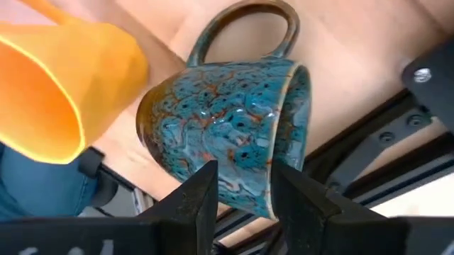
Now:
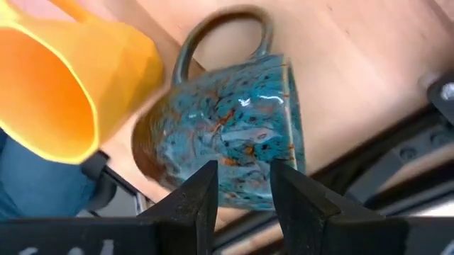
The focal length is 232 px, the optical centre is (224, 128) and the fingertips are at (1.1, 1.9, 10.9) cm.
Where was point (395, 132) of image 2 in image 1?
[374, 118]
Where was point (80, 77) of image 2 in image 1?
[59, 80]
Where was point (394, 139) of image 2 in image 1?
[373, 124]
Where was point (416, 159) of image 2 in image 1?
[395, 142]
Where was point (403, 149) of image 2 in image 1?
[382, 134]
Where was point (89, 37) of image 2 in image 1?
[68, 40]
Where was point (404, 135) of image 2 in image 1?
[382, 120]
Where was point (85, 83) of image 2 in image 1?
[65, 85]
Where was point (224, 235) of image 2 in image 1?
[220, 225]
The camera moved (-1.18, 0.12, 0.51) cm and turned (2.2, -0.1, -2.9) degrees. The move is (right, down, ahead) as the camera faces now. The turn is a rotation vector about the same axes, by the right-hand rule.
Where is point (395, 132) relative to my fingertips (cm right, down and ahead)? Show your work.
Same point in image 1: (374, 118)
Lens distortion: small
Without the rotation = (374, 118) rotated by (-2.2, 0.1, 2.9) degrees = (375, 135)
Disparity in x = 375 - 395 = -20 px
Pixels from centre = 375 - 224 = 151 px
Depth = (focal length × move right - pixels from centre × move ahead) / disparity = (232 × (-1.18) - 151 × 0.51) / (-20) = (-273.76 - 77.01) / (-20) = -350.77 / (-20) = 17.5 cm
Right of the camera ≈ 13.1 cm
Down from the camera ≈ 0.3 cm
Offset = (right, down, depth) - fingertips = (13.1, 0.3, 17.5) - (1.1, 1.9, 10.9) = (12.0, -1.6, 6.6) cm
Is that point where the fingertips would close? no
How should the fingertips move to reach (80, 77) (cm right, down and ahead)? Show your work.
Same point in image 1: (59, 80)
Lens distortion: small
Without the rotation = (59, 80) rotated by (-2.2, 0.1, 2.9) degrees = (63, 81)
Disparity in x = 63 - 80 = -17 px
Pixels from centre = 63 - 224 = -161 px
Depth = (focal length × move right - pixels from centre × move ahead) / disparity = (232 × (-1.18) - (-161) × 0.51) / (-17) = (-273.76 - (-82.11)) / (-17) = -191.65 / (-17) = 11.3 cm
Right of the camera = (x - centre x) × depth / focal length = (80 - 224) × 11.3 / 232 = -7.0 cm
Down from the camera = (y - centre y) × depth / focal length = (77 - 128) × 11.3 / 232 = -2.5 cm
Offset = (right, down, depth) - fingertips = (-7.0, -2.5, 11.3) - (1.1, 1.9, 10.9) = (-8.1, -4.4, 0.4) cm
Is that point where the fingertips would close? no
